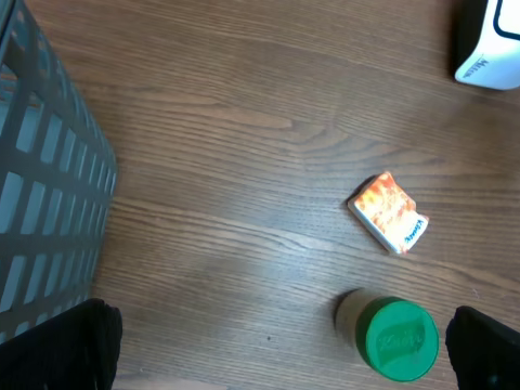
In this image, the grey basket near <24, 169> sits on the gripper's left.
The estimated depth of the grey basket near <24, 169> from the camera is 16 cm.
To point straight at the grey basket near <24, 169>, the robot's hand shifts in its camera picture up.
